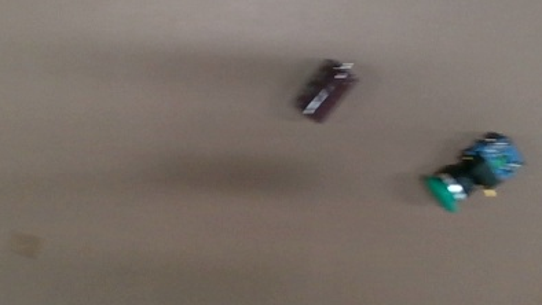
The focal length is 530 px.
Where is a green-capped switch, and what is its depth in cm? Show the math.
Position in the image: (467, 177)
Endpoints: (437, 201), (514, 146)
Apparent span = √((514 - 437)² + (201 - 146)²) = 95 px
Physical span ≈ 8.1 cm
Distance = focal length · physical span / apparent span = 530 · 8.1 / 95 = 45.2 cm
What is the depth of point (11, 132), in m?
0.48
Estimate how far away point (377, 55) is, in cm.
46.7
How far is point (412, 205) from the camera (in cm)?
49.5
